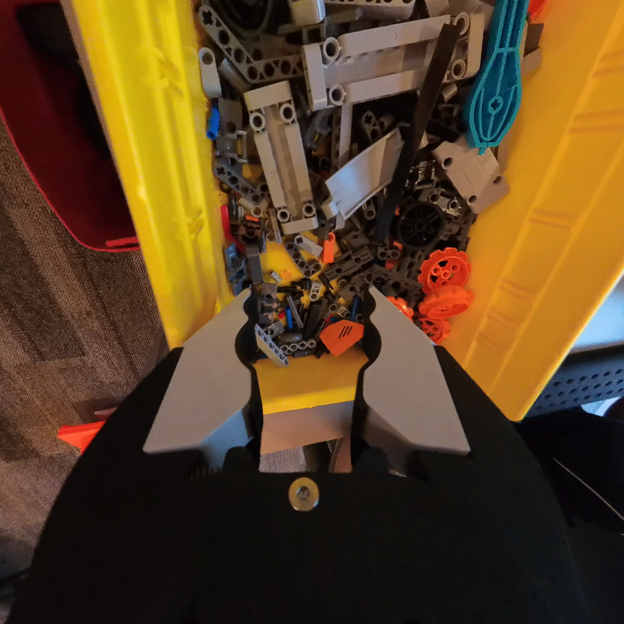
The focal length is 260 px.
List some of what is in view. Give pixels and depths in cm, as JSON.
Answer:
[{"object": "yellow bin", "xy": [152, 141], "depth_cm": 7.5}]

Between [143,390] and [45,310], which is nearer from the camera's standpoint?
[143,390]

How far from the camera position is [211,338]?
0.10 meters

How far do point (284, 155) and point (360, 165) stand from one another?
1.69 inches

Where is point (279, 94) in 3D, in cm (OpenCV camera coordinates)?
(-1.6, -10.5, 12.7)

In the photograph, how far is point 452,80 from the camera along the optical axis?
13.5 centimetres

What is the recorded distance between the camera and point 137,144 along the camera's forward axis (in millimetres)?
68

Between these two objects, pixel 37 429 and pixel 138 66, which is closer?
pixel 138 66

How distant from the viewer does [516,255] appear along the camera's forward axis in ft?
0.57

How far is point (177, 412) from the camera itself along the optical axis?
70 mm

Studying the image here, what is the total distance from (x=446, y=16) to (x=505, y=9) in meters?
0.03

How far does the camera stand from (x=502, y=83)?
0.14 meters

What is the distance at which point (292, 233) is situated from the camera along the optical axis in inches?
6.65

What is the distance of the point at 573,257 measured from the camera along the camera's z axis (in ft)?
0.48

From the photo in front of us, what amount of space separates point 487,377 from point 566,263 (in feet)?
0.33

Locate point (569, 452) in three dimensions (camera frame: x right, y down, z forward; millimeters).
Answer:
(311, 169, 315)

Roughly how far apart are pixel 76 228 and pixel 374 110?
64.9cm

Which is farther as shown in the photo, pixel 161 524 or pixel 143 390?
pixel 143 390
